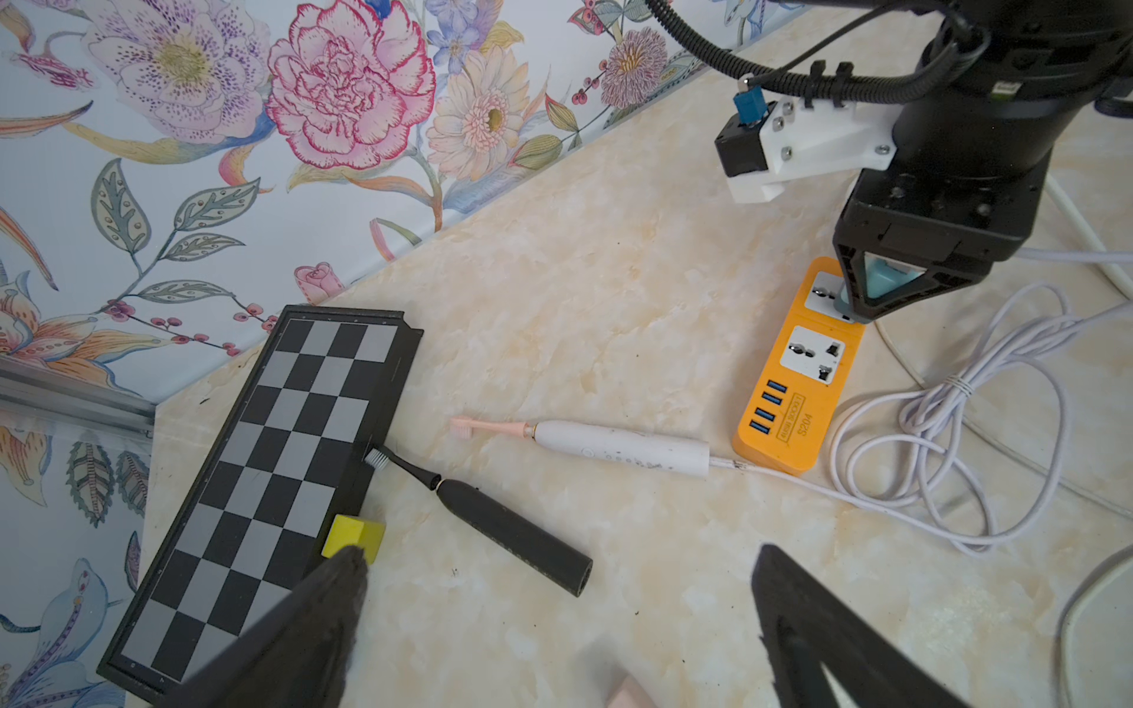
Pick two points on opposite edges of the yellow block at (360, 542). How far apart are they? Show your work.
Physical span ≈ 4.0 cm
Edges: (328, 535), (379, 546)
Apparent span = √((379 − 328)² + (546 − 535)²) = 52 px
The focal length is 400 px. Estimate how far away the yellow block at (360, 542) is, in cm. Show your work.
Distance from the camera = focal length × physical span / apparent span = 400 × 4.0 / 52 = 30.8 cm
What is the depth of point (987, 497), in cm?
24.8
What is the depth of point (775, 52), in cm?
46.8
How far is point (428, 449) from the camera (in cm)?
36.2
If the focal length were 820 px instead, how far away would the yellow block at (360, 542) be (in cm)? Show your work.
Distance from the camera = focal length × physical span / apparent span = 820 × 4.0 / 52 = 63.1 cm
